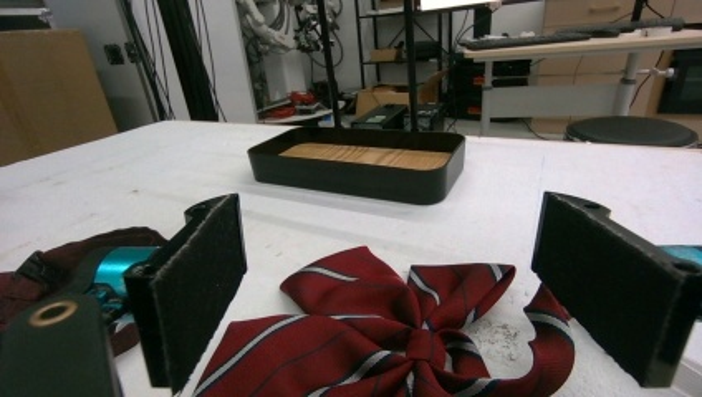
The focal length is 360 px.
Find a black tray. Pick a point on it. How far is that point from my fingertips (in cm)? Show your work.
Where the fingertips would meet: at (379, 219), depth ≈ 11.2 cm
Black tray: at (365, 171), depth ≈ 29.4 cm
Forward = object depth - fingertip depth = 29.4 - 11.2 = 18.2 cm
Right of the fingertips ≈ 0.3 cm
Down from the fingertips ≈ -2.8 cm
Distance = √(forward² + right² + down²) = √(18.2² + 0.3² + (-2.8)²) = 18.4 cm
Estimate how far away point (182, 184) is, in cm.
37.3
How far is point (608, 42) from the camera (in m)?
1.204
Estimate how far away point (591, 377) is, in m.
0.141
